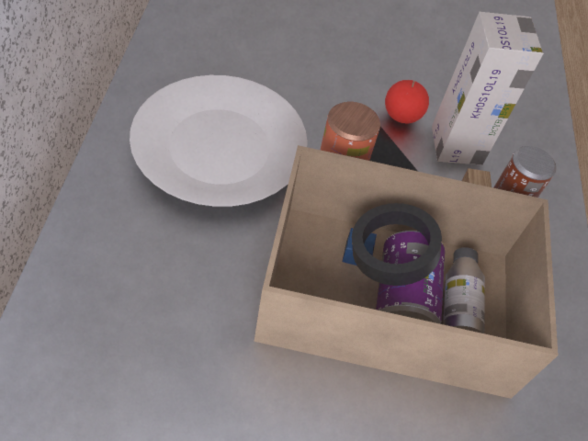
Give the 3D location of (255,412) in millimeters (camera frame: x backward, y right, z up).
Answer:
(-696, -41, -205)

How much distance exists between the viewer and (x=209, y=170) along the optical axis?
87.5cm

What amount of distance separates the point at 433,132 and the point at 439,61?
170 millimetres

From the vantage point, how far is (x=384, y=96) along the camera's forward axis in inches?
39.64

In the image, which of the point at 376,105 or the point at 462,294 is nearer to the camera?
the point at 462,294

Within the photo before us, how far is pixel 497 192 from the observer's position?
2.487 feet

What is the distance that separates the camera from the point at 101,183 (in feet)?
2.779

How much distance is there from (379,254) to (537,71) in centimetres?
49.0

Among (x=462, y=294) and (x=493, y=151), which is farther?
(x=493, y=151)

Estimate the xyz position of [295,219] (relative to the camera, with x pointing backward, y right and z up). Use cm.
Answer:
(-84.7, 0.2, 0.2)

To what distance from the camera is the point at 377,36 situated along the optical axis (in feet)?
3.575

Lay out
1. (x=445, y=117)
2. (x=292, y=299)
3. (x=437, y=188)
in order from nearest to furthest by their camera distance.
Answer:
(x=292, y=299), (x=437, y=188), (x=445, y=117)

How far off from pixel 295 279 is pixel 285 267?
0.067ft

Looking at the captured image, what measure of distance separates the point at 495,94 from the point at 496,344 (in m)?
0.344

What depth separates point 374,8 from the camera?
1133mm

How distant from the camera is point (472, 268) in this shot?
0.777 meters

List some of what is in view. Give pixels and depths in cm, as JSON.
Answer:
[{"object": "bottle", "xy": [465, 292], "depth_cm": 75.7}]

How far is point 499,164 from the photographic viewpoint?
0.950m
